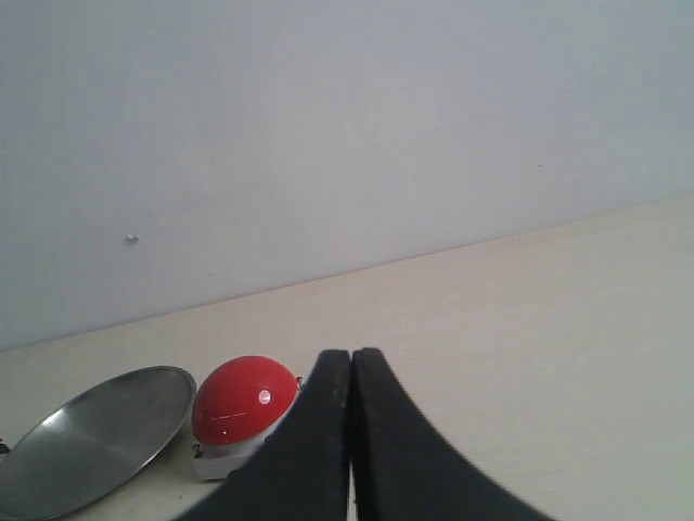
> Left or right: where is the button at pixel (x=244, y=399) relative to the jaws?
I'm going with left.
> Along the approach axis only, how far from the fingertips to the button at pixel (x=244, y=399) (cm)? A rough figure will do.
26 centimeters in the pointing direction.
